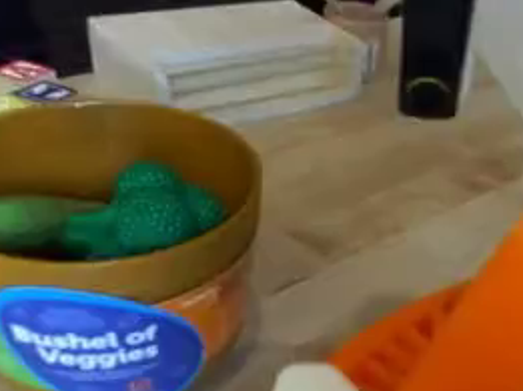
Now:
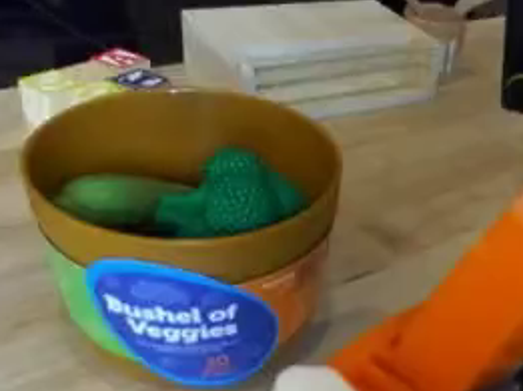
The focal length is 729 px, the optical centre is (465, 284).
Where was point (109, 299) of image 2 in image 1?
[16, 329]
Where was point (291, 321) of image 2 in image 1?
[216, 338]
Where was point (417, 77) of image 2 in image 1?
[340, 77]
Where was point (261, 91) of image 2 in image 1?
[176, 98]
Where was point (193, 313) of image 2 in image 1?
[109, 338]
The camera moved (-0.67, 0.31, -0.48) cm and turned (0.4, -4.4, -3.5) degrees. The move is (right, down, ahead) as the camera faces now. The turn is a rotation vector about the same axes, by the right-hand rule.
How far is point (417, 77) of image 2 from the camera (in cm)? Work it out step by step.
In image 1: (340, 77)
Lens distortion: small
With the camera's turn undone = (340, 77) rotated by (-0.4, 4.4, 3.5) degrees = (410, 79)
Parallax in x = 410 - 417 = -7 px, too small to triangulate
Estimated depth ≈ 65.3 cm
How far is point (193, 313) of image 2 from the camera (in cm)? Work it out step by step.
In image 1: (109, 338)
Lens distortion: small
With the camera's turn undone = (109, 338) rotated by (-0.4, 4.4, 3.5) degrees = (173, 322)
Parallax in x = 173 - 193 = -20 px
Pixels from centre = 173 - 465 = -292 px
Depth = (focal length · move right - pixels from centre · move ahead) / parallax = (729 · (-0.67) - (-292) · (-0.48)) / (-20) = (-488.43 - 140.16) / (-20) = -628.59 / (-20) = 31.4 cm
